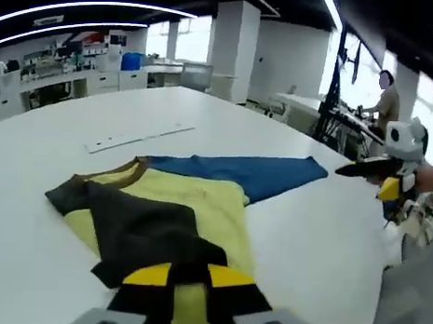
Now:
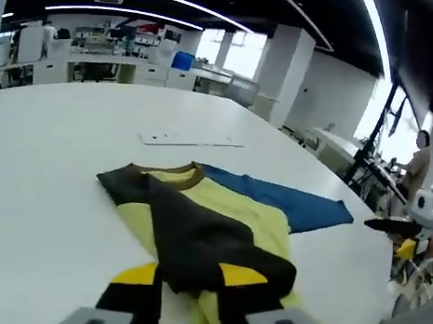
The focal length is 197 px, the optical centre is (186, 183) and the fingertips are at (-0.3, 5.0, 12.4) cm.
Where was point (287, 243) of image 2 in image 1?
[242, 216]
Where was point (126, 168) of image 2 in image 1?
[70, 180]
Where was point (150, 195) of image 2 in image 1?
[90, 199]
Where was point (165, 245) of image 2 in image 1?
[105, 244]
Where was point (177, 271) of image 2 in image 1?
[113, 268]
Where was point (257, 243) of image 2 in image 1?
[202, 223]
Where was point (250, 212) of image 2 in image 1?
[199, 192]
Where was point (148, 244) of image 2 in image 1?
[93, 246]
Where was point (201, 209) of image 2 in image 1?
[140, 201]
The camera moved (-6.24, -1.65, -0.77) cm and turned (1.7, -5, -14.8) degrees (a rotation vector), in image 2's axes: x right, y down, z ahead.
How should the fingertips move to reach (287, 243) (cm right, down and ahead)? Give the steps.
In image 1: (242, 216)
Lens distortion: too large to triangulate
Depth ≈ 24.6 cm
Right of the camera ≈ 14.4 cm
Down from the camera ≈ 8.6 cm
Offset = (right, down, depth) - fingertips = (14.4, 8.6, 24.6) - (-0.3, 5.0, 12.4) = (14.7, 3.6, 12.2) cm
Between the fingers? no
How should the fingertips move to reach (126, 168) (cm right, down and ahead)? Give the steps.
In image 1: (70, 180)
Lens distortion: too large to triangulate
Depth ≈ 30.9 cm
Right of the camera ≈ -9.8 cm
Down from the camera ≈ -2.5 cm
Offset = (right, down, depth) - fingertips = (-9.8, -2.5, 30.9) - (-0.3, 5.0, 12.4) = (-9.5, -7.5, 18.5) cm
Between the fingers? no
